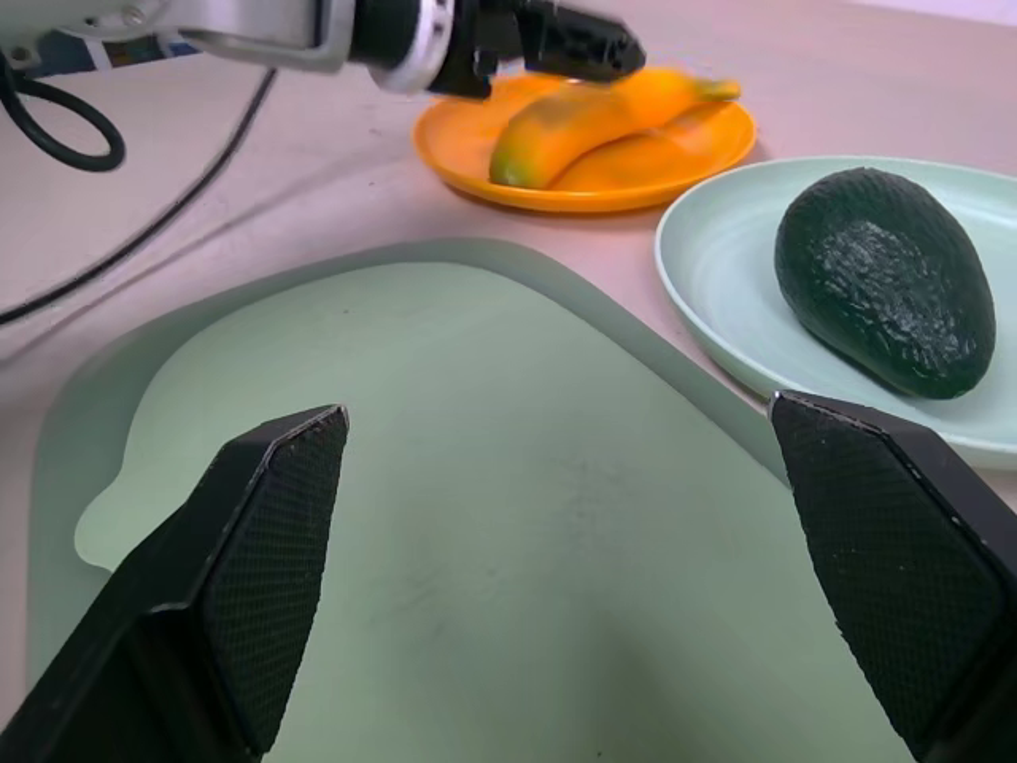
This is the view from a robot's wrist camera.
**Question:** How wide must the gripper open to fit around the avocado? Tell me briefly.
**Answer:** My estimate is 0.084 m.

